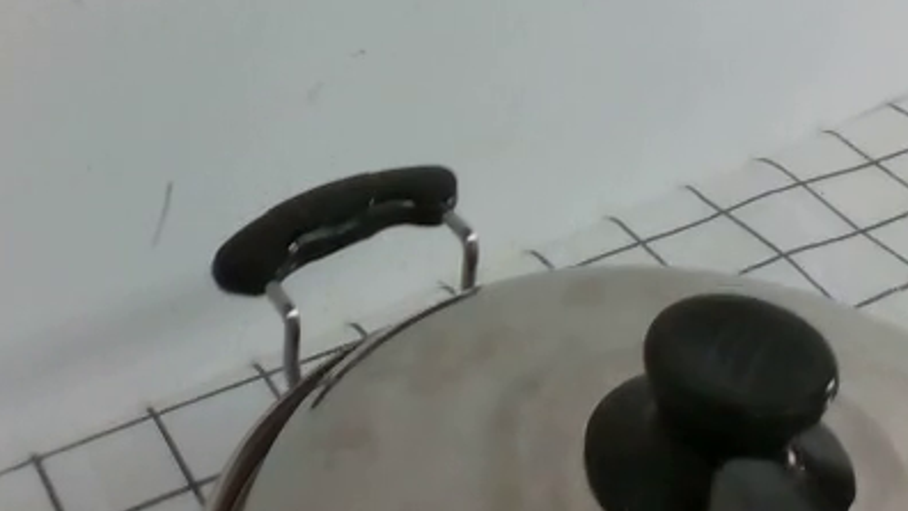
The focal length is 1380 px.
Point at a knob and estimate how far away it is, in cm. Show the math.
Pixel: (739, 372)
Edge pixels: (647, 376), (835, 376)
Apparent size = 835 - 647 = 188 px
Real size: about 3.5 cm
Depth = focal length * real size / apparent size = 1380 * 3.5 / 188 = 25.7 cm
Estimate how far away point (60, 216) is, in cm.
50.5
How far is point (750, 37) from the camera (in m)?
0.65
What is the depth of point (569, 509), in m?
0.28
